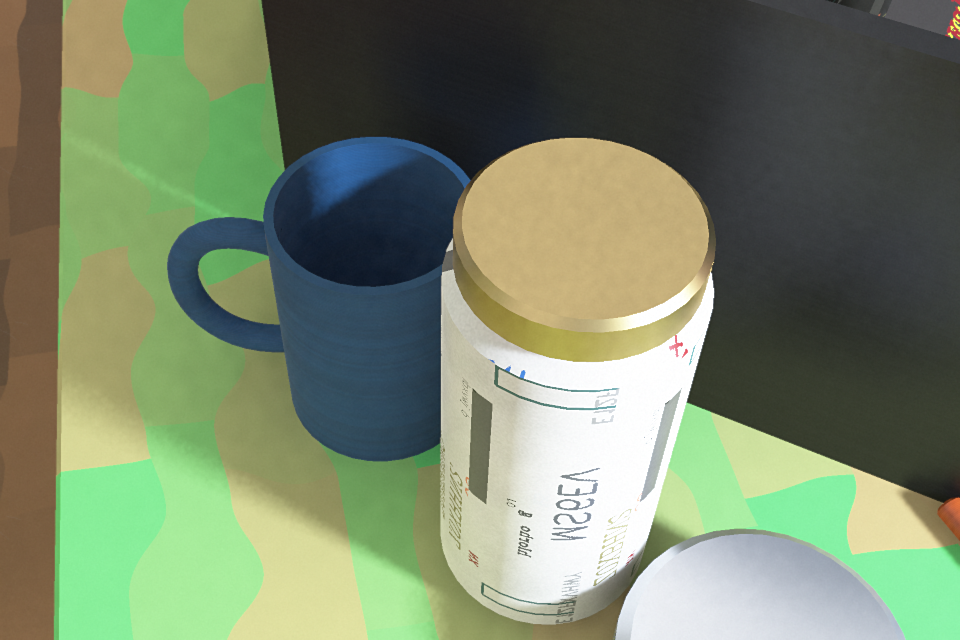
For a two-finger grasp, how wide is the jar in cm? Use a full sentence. A gripper closing on the jar needs an opening of about 6.2 cm.
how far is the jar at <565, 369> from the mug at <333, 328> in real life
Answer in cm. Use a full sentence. As the crow flies, the mug at <333, 328> to the jar at <565, 369> is 10.7 cm.
